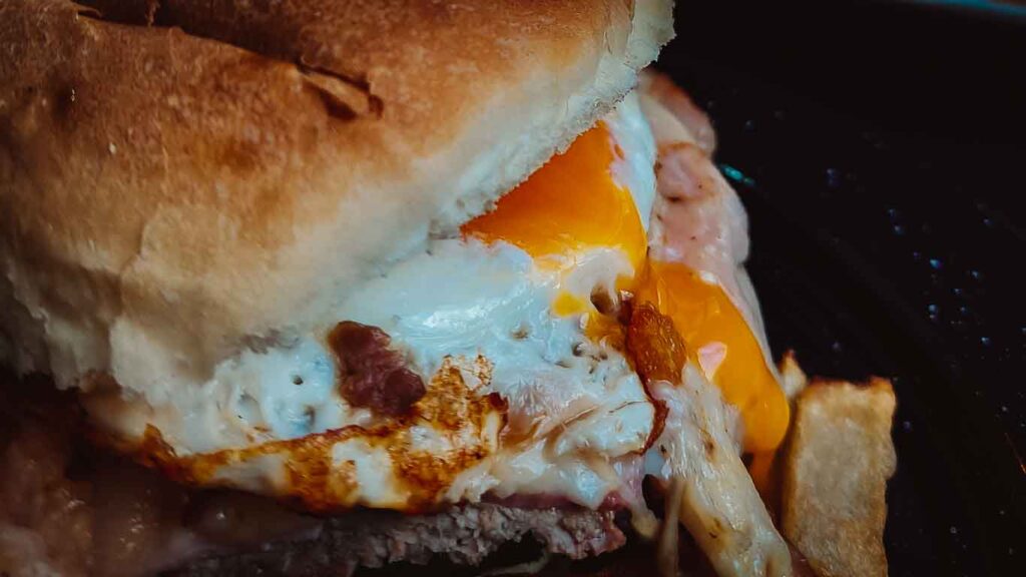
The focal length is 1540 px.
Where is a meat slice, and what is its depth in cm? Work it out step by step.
Pixel: (422, 540)
Opposite edges: (172, 574), (612, 522)
Apparent size = √((612 - 172)² + (574 - 522)²) = 443 px
Real size ≈ 5.4 cm
Depth = focal length · real size / apparent size = 1540 · 5.4 / 443 = 18.8 cm
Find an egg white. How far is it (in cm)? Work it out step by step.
Pixel: (427, 332)
Opposite edges: (115, 430), (632, 274)
Apparent size = √((632 - 115)² + (430 - 274)²) = 540 px
Real size ≈ 6.5 cm
Depth = focal length · real size / apparent size = 1540 · 6.5 / 540 = 18.5 cm
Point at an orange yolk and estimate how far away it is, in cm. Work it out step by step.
Pixel: (674, 289)
Opposite edges: (532, 174), (788, 418)
Apparent size = √((788 - 532)² + (418 - 174)²) = 354 px
Real size ≈ 4.7 cm
Depth = focal length · real size / apparent size = 1540 · 4.7 / 354 = 20.4 cm
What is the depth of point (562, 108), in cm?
17.3
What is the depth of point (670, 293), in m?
0.21
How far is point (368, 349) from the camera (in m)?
0.18
